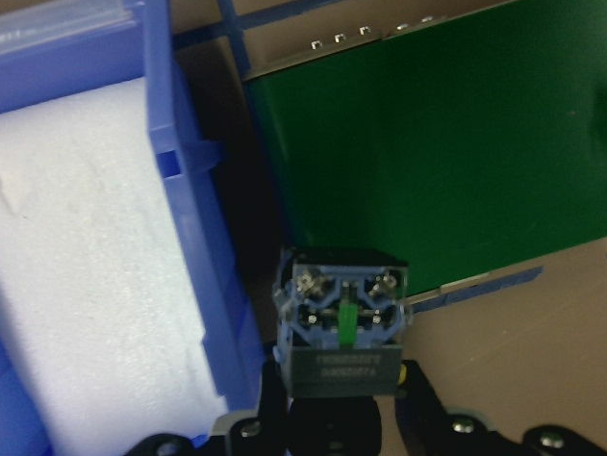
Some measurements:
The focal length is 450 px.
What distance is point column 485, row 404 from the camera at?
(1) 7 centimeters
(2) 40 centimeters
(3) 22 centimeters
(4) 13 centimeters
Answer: 2
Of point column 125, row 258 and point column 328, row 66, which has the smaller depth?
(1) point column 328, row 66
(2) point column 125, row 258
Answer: 1
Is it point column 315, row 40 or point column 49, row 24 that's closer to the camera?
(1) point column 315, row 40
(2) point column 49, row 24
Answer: 2
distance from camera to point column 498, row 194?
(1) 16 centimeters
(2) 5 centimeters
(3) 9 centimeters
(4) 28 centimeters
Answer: 4
